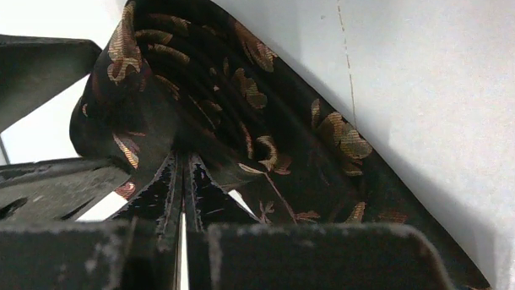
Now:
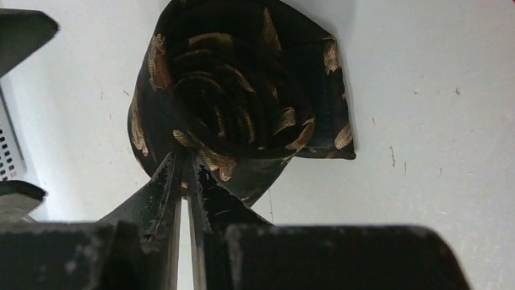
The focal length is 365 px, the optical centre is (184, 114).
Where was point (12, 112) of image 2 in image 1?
[11, 156]
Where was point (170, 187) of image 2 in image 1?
on the gripper
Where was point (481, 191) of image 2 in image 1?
out of view
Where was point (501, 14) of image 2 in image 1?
out of view
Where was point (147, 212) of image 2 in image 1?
on the gripper
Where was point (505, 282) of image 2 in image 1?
out of view
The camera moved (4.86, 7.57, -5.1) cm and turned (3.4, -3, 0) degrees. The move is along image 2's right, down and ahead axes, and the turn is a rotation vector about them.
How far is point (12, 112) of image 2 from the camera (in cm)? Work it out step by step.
In image 1: (11, 156)
Lens distortion: small
With the camera's turn undone = (11, 156) rotated by (-3.4, 3, 0) degrees = (33, 177)
Disparity in y = 177 − 112 = 65 px
Pixels from centre = 177 − 114 = 63 px
Depth = (focal length × move down − pixels from centre × move ahead) / disparity = (365 × 7.57 − 63 × (-5.1)) / 65 = (2763.05 − (-321.3)) / 65 = 3084.35 / 65 = 47.5 cm
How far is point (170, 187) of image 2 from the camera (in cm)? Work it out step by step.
In image 1: it moves with the camera, so can't triangulate
Depth by eye ≈ 10.2 cm
